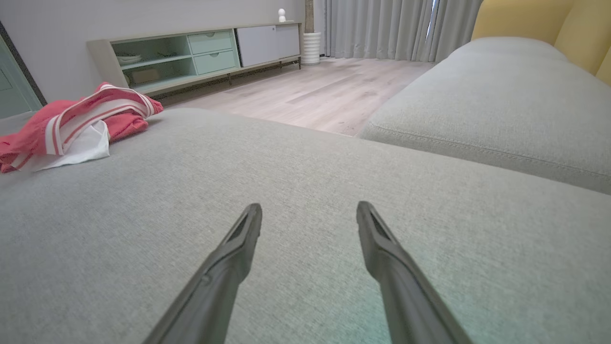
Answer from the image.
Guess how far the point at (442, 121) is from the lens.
Estimated at 0.43 m.
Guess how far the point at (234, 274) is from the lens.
Estimated at 0.07 m.
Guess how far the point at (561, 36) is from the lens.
Estimated at 1.49 m.
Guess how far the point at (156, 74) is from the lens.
Estimated at 1.88 m.
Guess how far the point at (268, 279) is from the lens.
Estimated at 0.14 m.
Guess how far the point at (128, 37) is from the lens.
Estimated at 1.50 m.
